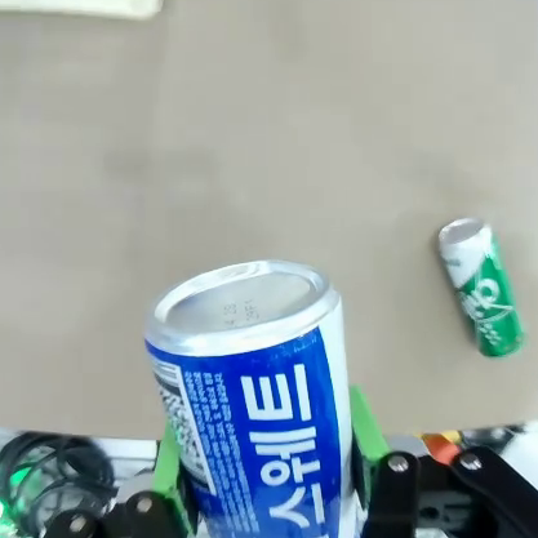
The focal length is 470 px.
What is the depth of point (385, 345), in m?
0.430
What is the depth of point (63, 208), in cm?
32.1
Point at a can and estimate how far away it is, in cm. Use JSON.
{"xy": [245, 341], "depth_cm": 9.7}
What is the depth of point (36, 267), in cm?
32.3
